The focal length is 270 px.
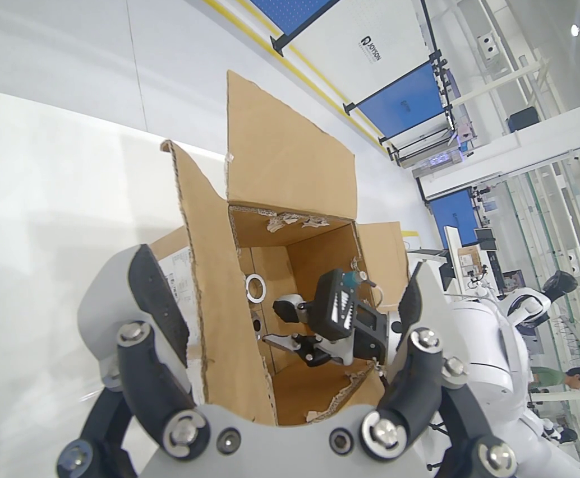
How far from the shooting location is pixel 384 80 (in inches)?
112.90

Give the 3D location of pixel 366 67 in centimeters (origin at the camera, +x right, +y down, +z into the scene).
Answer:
(74.0, -168.0, 266.6)

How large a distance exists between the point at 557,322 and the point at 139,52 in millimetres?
6833

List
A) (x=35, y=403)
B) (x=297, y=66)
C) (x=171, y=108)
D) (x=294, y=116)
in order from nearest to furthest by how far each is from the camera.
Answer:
1. (x=35, y=403)
2. (x=294, y=116)
3. (x=171, y=108)
4. (x=297, y=66)

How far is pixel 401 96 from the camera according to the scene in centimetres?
312.0

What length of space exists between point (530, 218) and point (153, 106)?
6.383 m

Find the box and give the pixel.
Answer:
(284, 328)

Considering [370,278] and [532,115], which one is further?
[532,115]

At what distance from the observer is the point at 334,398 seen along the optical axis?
1.034 feet

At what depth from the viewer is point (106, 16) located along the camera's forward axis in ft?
3.492

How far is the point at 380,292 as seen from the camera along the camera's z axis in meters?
0.480

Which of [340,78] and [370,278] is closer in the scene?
[370,278]

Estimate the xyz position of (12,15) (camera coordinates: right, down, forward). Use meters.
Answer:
(-0.903, -0.731, 0.780)

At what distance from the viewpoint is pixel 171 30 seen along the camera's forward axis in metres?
1.344

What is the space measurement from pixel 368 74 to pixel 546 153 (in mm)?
3895

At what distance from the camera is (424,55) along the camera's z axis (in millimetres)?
2603

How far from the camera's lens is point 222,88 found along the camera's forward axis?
1.548 m

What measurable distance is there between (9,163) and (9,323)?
0.161 m
